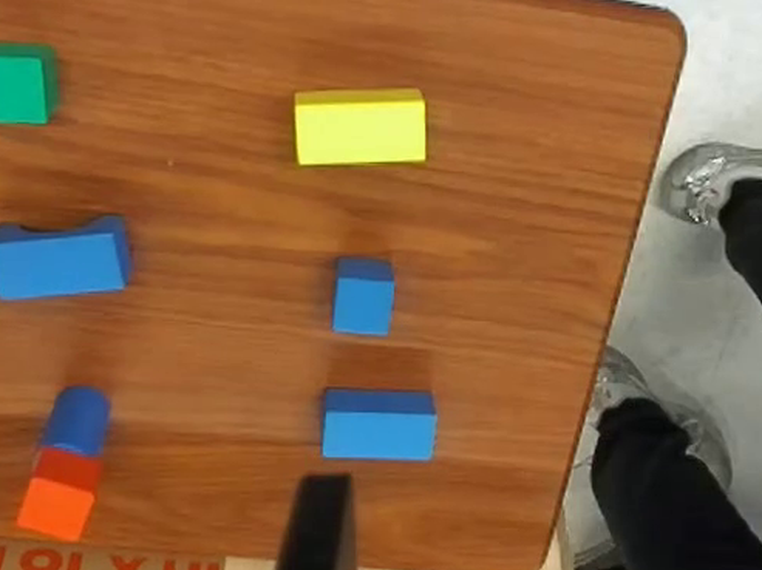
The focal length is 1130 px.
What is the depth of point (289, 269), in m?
0.579
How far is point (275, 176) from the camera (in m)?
0.555
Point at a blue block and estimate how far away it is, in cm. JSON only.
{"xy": [45, 264], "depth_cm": 53.3}
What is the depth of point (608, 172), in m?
0.573
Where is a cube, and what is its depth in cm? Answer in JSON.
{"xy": [17, 84], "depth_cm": 49.4}
